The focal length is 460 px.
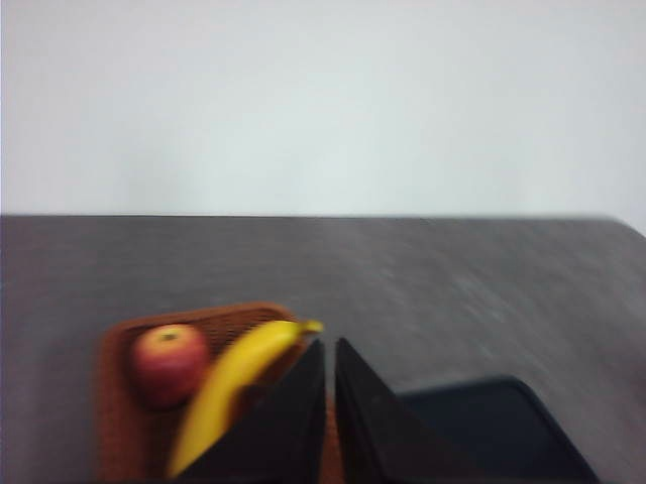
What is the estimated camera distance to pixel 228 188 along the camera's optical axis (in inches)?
29.17

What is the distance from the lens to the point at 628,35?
0.833m

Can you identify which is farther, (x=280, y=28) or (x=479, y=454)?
(x=280, y=28)

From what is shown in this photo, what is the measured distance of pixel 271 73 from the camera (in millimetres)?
665

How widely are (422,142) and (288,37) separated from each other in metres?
0.298

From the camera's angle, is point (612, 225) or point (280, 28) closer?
point (280, 28)

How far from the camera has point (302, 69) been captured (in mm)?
678

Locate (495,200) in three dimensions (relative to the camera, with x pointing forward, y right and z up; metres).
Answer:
(0.945, 0.338, 0.087)

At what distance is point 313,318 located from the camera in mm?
624

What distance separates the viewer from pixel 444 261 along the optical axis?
2.659 feet

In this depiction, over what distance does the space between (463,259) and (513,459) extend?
1.265ft

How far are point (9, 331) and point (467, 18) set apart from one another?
29.86 inches

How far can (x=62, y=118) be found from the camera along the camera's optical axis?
608 millimetres

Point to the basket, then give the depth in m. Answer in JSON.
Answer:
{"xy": [112, 404], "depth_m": 0.396}

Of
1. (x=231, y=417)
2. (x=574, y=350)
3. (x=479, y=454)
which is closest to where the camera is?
(x=231, y=417)

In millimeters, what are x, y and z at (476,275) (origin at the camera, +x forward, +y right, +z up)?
(796, 254, -58)

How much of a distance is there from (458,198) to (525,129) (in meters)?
0.175

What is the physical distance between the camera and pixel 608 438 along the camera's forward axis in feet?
1.849
